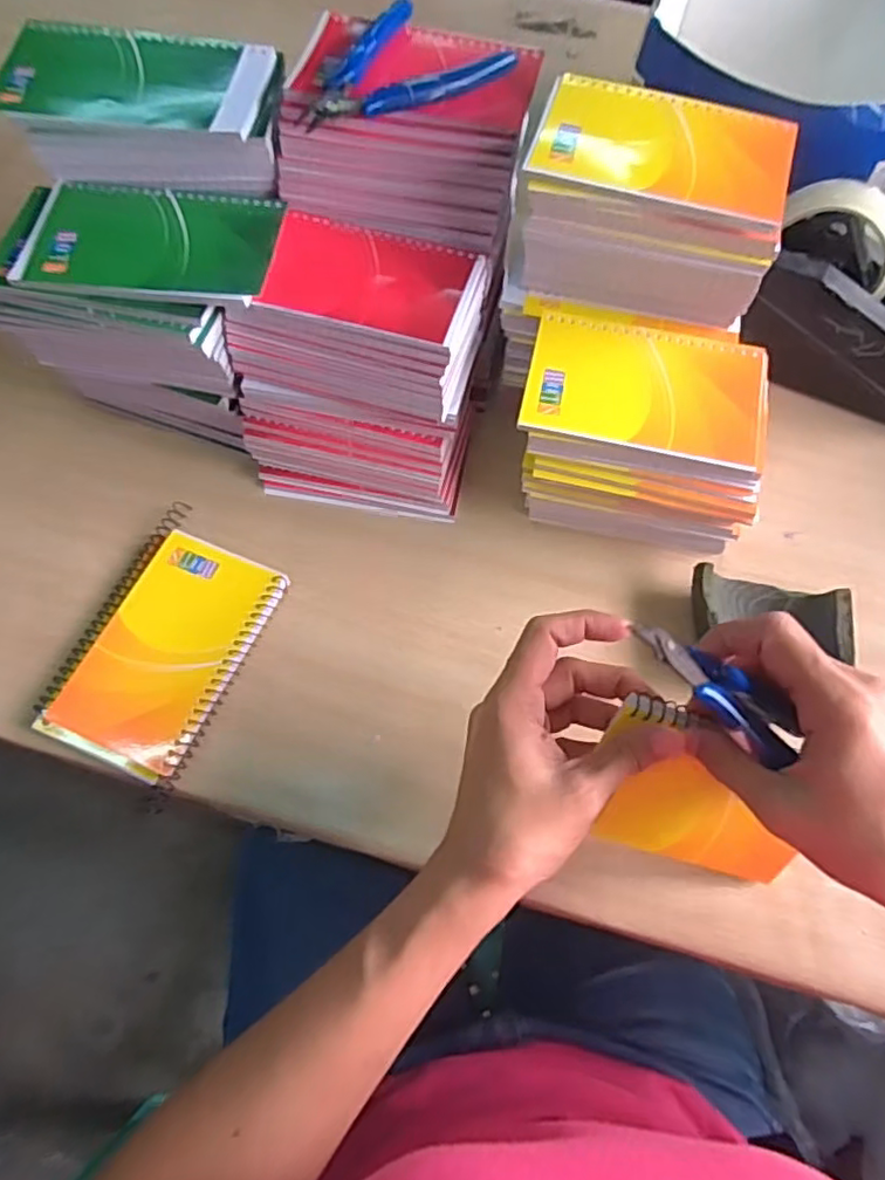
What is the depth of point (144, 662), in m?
0.40
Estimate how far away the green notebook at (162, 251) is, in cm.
38.1
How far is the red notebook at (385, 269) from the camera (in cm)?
38.1
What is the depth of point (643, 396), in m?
0.38
